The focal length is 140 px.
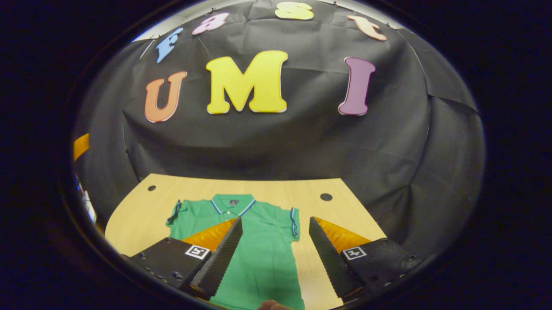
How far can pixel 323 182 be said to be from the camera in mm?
629

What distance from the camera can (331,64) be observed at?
0.404 metres

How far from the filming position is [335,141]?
0.577 metres

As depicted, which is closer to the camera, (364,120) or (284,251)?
(284,251)

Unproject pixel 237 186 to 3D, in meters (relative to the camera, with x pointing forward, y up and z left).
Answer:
(0.583, -0.139, 0.173)

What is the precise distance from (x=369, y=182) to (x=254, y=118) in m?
0.645

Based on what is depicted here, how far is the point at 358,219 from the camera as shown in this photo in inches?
15.46

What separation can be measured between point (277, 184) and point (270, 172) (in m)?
0.082

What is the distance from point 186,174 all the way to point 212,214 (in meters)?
0.418

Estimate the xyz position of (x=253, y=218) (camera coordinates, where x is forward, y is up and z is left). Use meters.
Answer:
(0.403, -0.221, 0.076)

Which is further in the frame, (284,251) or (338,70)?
(338,70)

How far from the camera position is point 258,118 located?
0.530 metres

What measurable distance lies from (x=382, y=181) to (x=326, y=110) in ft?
1.578

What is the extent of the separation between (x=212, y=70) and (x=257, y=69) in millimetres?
204

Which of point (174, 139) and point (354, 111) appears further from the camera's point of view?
point (174, 139)

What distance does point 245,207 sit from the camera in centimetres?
45.0

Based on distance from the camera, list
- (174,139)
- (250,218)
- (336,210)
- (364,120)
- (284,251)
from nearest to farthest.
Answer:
(284,251), (250,218), (336,210), (364,120), (174,139)

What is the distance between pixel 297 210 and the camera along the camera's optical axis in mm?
459

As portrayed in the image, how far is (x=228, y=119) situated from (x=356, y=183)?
705 mm

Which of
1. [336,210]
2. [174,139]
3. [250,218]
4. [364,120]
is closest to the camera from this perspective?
[250,218]

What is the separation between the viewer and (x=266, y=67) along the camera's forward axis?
0.424 m

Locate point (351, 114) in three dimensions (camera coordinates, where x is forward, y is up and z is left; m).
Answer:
(0.493, 0.212, -0.314)

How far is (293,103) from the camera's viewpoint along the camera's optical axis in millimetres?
495
